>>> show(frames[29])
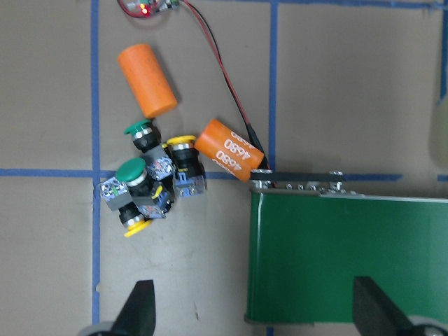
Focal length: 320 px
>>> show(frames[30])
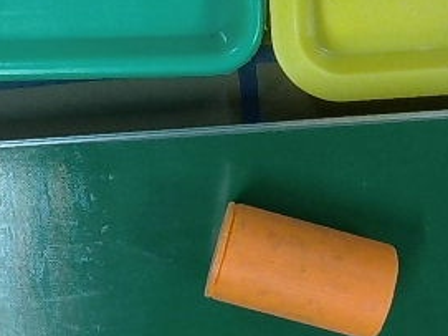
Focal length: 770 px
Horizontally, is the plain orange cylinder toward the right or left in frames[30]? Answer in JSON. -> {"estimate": "right"}
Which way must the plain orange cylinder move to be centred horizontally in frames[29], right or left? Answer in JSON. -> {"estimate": "right"}
